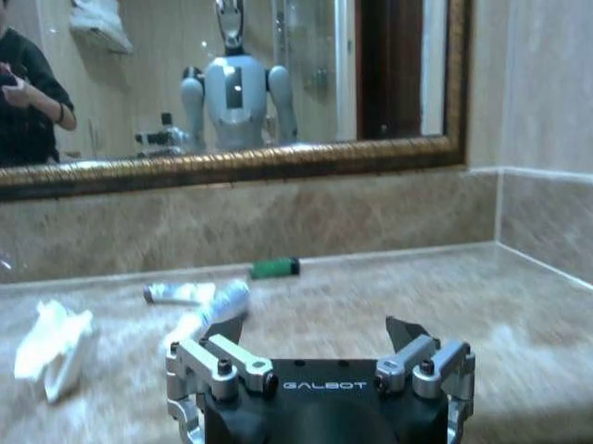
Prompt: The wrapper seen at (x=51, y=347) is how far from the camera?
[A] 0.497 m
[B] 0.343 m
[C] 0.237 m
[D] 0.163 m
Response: [B] 0.343 m

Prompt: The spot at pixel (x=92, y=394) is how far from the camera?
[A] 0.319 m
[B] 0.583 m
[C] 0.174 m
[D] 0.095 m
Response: [A] 0.319 m

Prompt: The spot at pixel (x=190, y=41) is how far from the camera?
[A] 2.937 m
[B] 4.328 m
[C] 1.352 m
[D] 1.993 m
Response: [A] 2.937 m

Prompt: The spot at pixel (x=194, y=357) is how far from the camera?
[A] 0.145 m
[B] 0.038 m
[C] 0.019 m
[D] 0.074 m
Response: [A] 0.145 m

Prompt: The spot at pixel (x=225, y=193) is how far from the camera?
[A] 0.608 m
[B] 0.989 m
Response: [A] 0.608 m

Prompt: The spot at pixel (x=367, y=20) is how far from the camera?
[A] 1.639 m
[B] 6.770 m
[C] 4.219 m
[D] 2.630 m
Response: [A] 1.639 m

